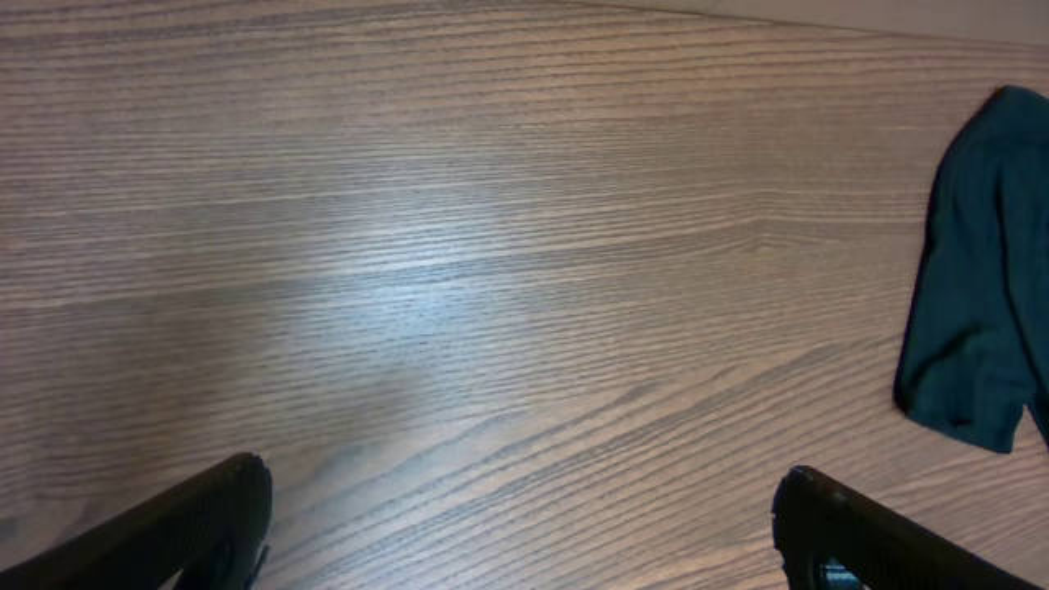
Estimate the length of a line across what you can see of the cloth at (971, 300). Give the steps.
Real size ≈ 29.3 cm
Opposite edges: (971, 120), (971, 443)
Apparent size = 443 − 120 = 323 px
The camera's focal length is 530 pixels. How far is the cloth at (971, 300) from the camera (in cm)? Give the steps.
Depth = focal length × real size ÷ apparent size = 530 × 29.3 ÷ 323 = 48.1 cm
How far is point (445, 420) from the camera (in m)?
0.303
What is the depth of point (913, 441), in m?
0.441
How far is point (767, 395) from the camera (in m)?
0.387
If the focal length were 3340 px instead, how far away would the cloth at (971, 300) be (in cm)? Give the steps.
Depth = focal length × real size ÷ apparent size = 3340 × 29.3 ÷ 323 = 303.0 cm
